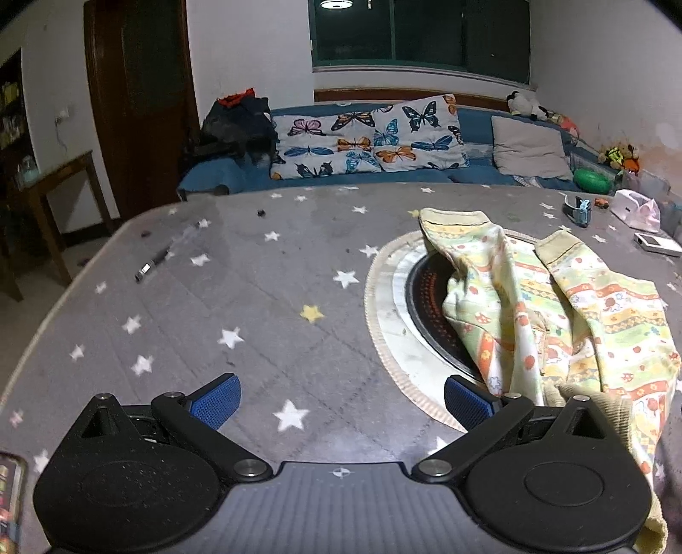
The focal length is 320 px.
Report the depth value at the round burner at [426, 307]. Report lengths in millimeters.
I'd say 292 mm.
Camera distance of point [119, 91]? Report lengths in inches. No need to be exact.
That's 59 in.
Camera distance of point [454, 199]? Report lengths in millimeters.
About 494 mm from the camera.
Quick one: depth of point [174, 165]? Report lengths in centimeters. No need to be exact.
Depth: 192 cm.
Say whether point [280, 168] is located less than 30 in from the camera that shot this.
No.
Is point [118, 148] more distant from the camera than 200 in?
No.
